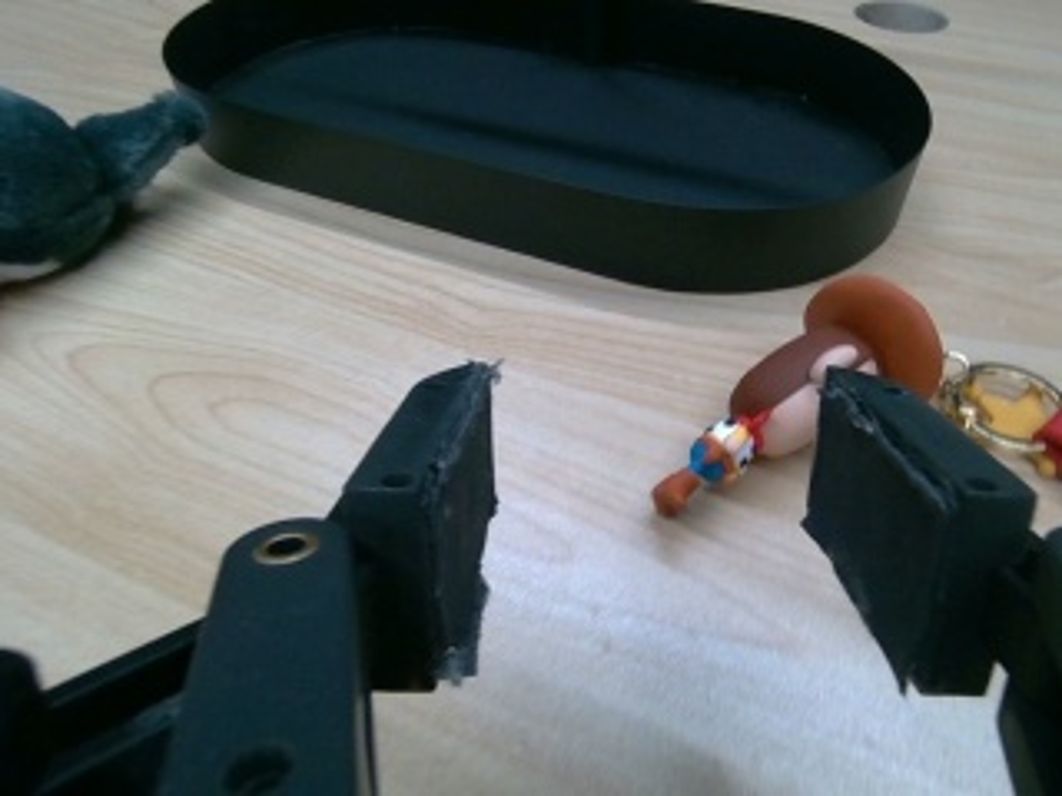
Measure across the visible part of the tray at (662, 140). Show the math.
Physical size ≈ 25.9 cm
Opposite edges: (207, 145), (920, 145)
Size in pixels = 920 - 207 = 713 px
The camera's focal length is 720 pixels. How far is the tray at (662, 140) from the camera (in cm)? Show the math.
Distance = focal length * physical size / size in pixels = 720 * 25.9 / 713 = 26.2 cm
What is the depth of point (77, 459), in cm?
17.5
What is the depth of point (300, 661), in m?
0.054
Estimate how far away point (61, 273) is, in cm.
22.6
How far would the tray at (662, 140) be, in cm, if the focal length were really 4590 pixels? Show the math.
Distance = focal length * physical size / size in pixels = 4590 * 25.9 / 713 = 166.7 cm
